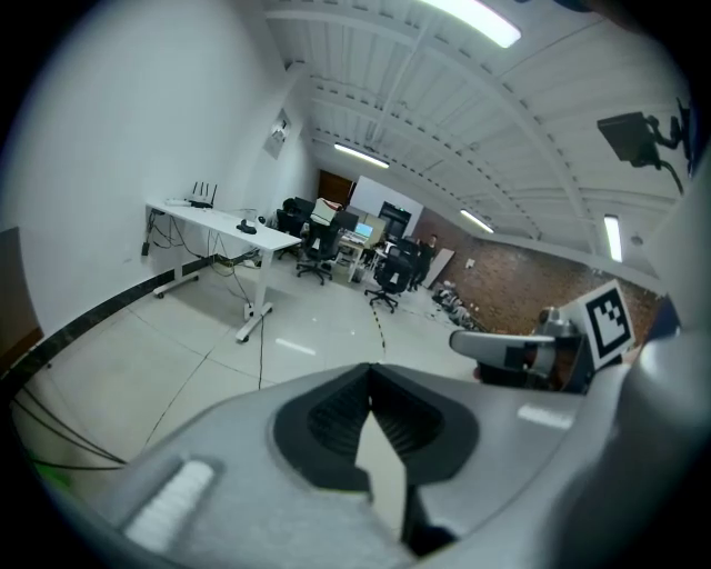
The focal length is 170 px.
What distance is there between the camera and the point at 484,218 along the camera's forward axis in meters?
4.025

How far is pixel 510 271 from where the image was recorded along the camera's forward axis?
136.26 inches

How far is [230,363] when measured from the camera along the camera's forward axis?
32.36 inches

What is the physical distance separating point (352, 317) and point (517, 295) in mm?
3927

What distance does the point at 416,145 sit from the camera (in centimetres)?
244.6

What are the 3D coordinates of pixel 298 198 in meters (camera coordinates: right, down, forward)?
(-1.396, -1.784, 3.256)

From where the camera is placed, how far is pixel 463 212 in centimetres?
348.1

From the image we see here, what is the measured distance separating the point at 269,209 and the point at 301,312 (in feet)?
6.286

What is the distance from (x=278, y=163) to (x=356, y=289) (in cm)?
238.9

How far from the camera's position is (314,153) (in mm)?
3598

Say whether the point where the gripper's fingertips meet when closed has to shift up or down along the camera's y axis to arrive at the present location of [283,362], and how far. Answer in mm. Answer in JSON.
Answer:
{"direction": "down", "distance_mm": 519}

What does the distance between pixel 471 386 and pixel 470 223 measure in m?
5.840

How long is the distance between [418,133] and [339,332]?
3.017m

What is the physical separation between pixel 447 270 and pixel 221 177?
21.484ft

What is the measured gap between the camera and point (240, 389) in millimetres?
717

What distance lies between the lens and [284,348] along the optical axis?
115.5cm

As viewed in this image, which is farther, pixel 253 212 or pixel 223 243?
pixel 253 212

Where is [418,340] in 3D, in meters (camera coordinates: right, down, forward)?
(0.730, 0.791, 2.085)

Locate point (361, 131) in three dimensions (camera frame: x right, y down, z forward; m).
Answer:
(-0.031, -2.929, 2.631)

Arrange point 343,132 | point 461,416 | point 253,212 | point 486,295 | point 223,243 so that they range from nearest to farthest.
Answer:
point 461,416, point 223,243, point 253,212, point 343,132, point 486,295

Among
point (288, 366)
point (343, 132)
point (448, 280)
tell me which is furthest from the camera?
point (448, 280)

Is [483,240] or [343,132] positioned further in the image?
[483,240]

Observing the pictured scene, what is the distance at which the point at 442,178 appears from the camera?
323.9cm

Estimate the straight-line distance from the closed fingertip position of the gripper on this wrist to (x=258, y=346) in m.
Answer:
1.293

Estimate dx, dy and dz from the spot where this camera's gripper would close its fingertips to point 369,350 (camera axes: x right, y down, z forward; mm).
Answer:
(53, 623, 1439)

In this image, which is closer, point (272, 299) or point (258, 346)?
point (258, 346)

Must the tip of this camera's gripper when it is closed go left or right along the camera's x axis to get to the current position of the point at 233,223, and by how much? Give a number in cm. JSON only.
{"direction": "left", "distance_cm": 92.7}
